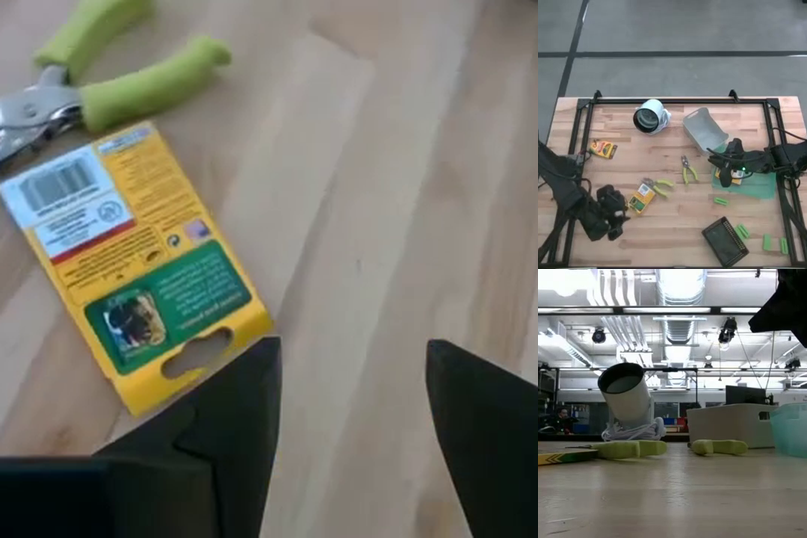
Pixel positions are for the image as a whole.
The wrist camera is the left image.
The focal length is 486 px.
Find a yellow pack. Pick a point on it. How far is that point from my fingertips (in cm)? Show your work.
Where the fingertips would meet: at (355, 358), depth ≈ 11.0 cm
Yellow pack: at (135, 255), depth ≈ 20.3 cm
Ahead = object depth - fingertip depth = 20.3 - 11.0 = 9.3 cm
Right of the fingertips ≈ -8.4 cm
Down from the fingertips ≈ -2.6 cm
Distance = √(ahead² + right² + down²) = √(9.3² + (-8.4)² + (-2.6)²) = 12.8 cm
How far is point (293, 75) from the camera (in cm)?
25.8
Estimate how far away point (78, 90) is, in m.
0.212
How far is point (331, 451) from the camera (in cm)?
21.4
